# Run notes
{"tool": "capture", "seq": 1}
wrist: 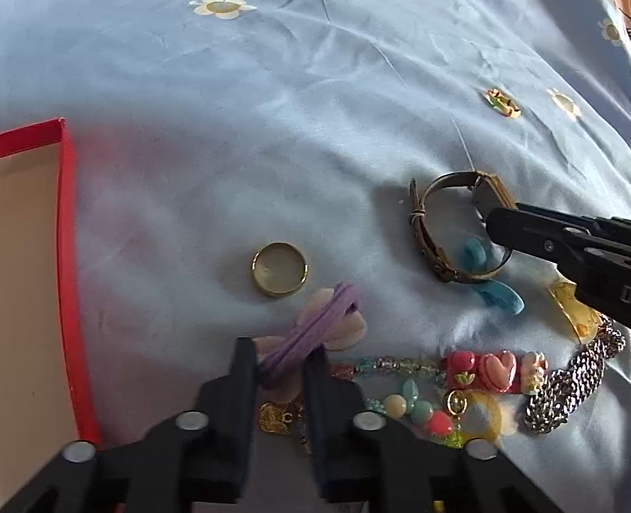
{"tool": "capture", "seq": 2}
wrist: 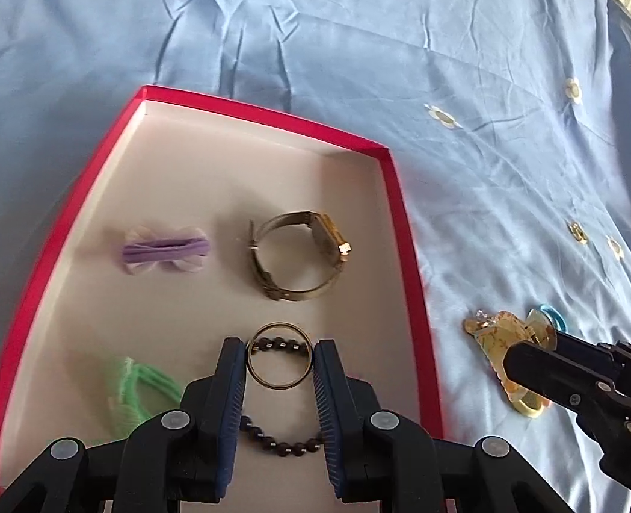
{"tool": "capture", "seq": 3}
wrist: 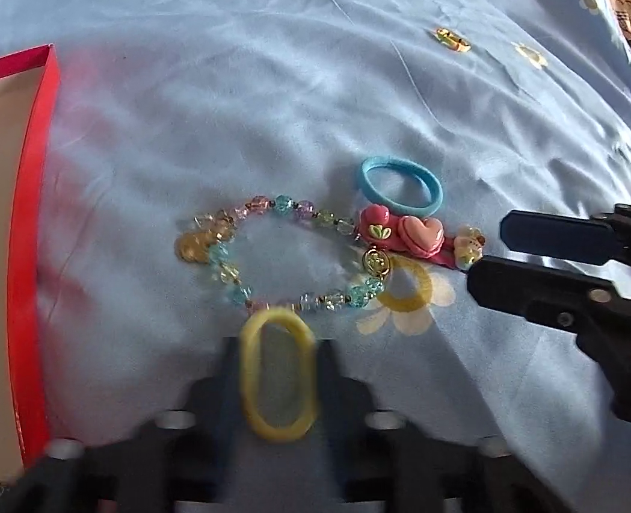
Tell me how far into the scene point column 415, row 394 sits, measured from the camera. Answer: Close to 121 mm.
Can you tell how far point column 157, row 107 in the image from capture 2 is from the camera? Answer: Around 256 mm.
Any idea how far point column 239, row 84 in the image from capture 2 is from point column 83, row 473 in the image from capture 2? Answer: Roughly 360 mm in a straight line.
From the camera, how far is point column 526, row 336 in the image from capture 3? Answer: Around 140 mm.
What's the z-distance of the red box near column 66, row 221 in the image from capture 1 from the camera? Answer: Approximately 124 mm.
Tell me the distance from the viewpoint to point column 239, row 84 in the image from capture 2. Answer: 341 mm.
